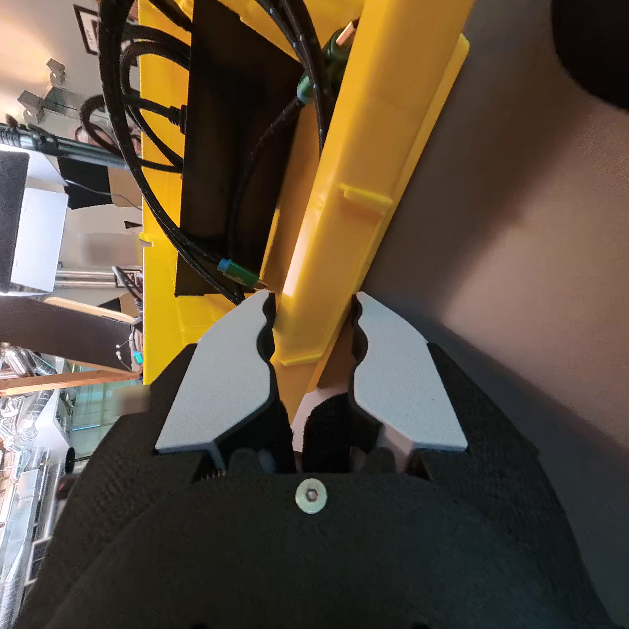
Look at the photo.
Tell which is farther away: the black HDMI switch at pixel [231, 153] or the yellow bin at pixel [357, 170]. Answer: The black HDMI switch, it's more distant.
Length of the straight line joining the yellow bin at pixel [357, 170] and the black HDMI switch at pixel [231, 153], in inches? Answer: It's about 6in.
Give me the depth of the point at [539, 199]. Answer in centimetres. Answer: I'd estimate 8cm.
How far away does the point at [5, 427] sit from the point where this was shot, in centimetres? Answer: Close to 397cm.
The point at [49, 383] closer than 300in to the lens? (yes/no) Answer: Yes.
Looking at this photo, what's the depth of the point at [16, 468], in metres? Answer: Its depth is about 4.18m.
